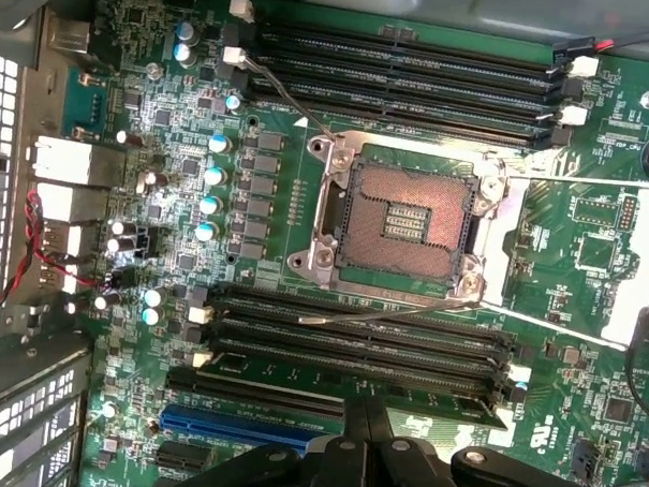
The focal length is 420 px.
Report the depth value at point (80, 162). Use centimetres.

17.7

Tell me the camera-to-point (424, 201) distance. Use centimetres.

20.0

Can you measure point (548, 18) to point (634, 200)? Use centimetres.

9.3

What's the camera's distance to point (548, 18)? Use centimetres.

17.5

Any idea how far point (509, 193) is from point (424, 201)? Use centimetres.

3.8

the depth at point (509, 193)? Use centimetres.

19.0

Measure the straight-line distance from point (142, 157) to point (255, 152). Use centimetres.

5.6

